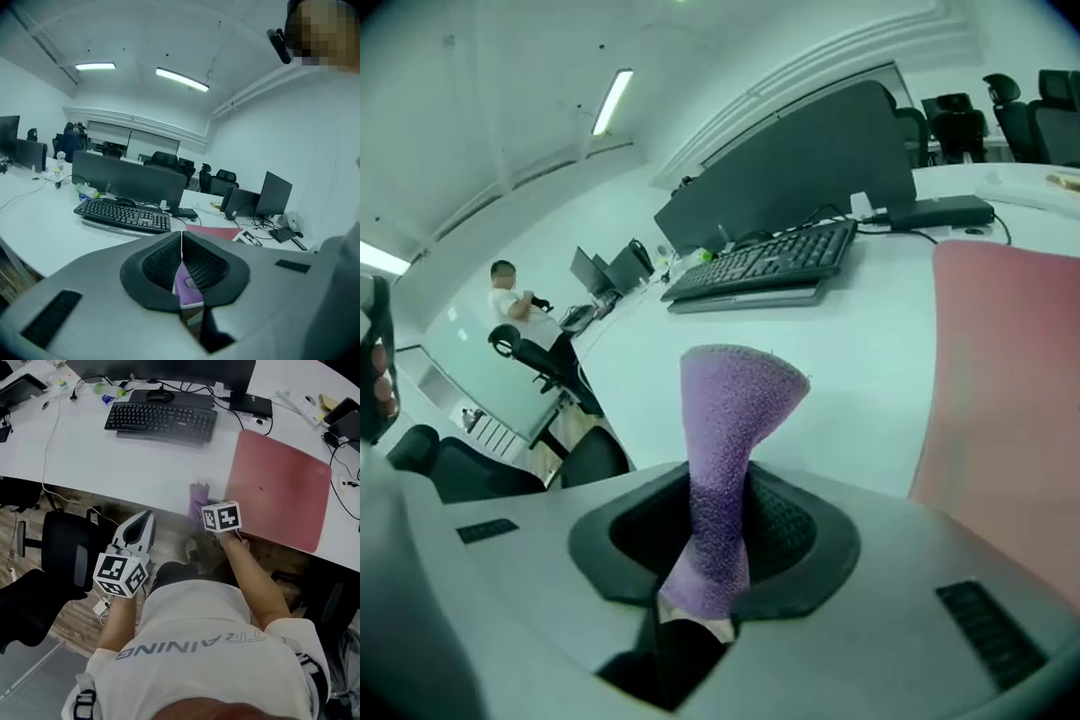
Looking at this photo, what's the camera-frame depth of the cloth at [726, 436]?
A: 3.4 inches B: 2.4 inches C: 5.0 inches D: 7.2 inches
A: 3.4 inches
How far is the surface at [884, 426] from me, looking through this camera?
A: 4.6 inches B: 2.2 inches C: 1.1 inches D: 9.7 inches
A: 4.6 inches
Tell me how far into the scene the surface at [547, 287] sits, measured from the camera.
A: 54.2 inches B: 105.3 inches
B: 105.3 inches
